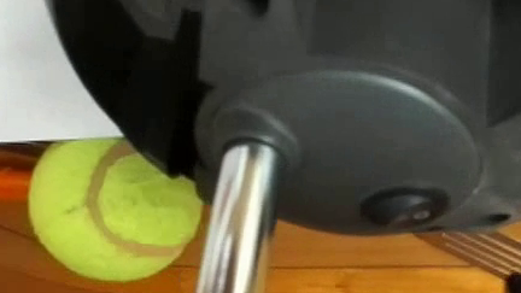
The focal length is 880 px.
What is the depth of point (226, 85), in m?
0.179
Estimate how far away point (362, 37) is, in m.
0.172
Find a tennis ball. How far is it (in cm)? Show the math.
Location: (113, 214)
Edges: (36, 167), (178, 256)
Size in pixels = √((178 - 36)² + (256 - 167)²) = 168 px
Real size ≈ 5.9 cm
Depth = focal length × real size / size in pixels = 880 × 5.9 / 168 = 30.9 cm
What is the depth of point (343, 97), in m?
0.176
